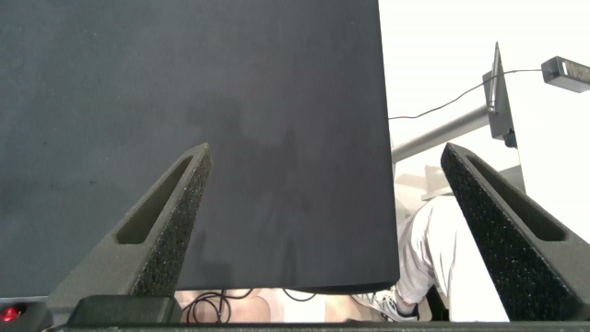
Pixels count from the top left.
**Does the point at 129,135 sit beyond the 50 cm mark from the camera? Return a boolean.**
false

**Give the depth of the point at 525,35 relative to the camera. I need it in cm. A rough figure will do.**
~66 cm

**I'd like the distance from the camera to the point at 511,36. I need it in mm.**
~648 mm

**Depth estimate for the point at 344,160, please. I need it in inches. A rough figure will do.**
~16 in

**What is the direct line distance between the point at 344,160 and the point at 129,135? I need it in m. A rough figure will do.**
~0.26 m

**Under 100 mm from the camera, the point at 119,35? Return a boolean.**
false

